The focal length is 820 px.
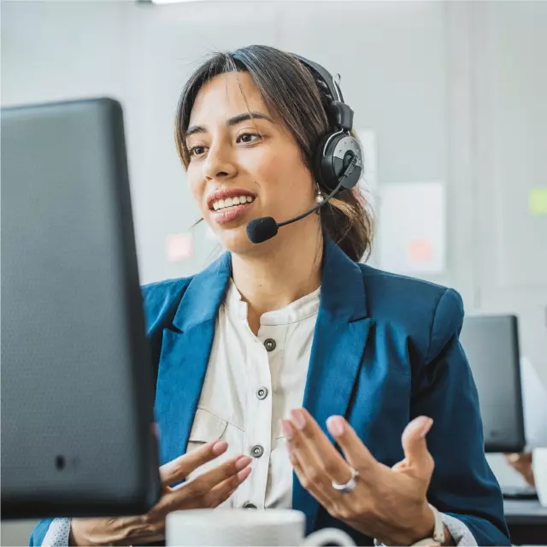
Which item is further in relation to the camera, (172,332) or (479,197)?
(479,197)

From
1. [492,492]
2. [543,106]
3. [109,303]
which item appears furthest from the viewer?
[543,106]

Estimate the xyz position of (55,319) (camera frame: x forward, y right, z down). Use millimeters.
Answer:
(634, -169, 36)

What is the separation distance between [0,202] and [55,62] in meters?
3.05

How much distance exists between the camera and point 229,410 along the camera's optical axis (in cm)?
122

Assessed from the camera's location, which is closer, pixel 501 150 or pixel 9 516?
pixel 9 516

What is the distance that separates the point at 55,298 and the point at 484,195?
2913 millimetres

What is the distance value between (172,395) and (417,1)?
2.60m

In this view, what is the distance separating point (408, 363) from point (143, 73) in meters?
2.63

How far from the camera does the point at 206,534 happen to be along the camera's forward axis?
0.63 m

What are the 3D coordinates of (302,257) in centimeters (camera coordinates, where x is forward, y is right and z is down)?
(135, 5, -3)

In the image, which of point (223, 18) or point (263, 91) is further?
point (223, 18)

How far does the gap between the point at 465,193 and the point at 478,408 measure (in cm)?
224

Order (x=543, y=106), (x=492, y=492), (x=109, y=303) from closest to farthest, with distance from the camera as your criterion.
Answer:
(x=109, y=303)
(x=492, y=492)
(x=543, y=106)

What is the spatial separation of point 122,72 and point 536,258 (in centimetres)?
190

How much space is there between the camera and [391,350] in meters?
1.20

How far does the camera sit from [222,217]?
1.23m

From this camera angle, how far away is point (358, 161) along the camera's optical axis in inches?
53.5

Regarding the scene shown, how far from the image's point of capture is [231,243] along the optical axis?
1.24 m

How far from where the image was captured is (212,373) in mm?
1269

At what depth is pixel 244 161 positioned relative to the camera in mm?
1246

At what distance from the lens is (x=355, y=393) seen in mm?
1177

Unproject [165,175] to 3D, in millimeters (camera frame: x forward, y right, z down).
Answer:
(3467, -459, -416)
